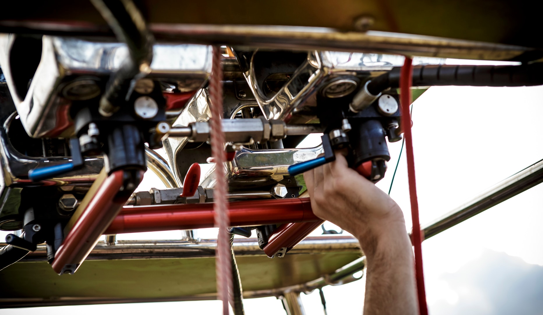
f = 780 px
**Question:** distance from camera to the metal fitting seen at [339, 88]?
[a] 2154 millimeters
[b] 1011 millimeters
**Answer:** [b] 1011 millimeters

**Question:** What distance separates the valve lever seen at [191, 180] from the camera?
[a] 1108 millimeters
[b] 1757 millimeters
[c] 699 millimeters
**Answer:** [a] 1108 millimeters

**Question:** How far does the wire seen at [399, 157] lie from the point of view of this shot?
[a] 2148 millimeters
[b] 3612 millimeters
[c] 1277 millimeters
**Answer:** [c] 1277 millimeters

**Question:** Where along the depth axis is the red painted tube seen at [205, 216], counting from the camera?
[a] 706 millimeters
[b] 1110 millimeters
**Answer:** [b] 1110 millimeters

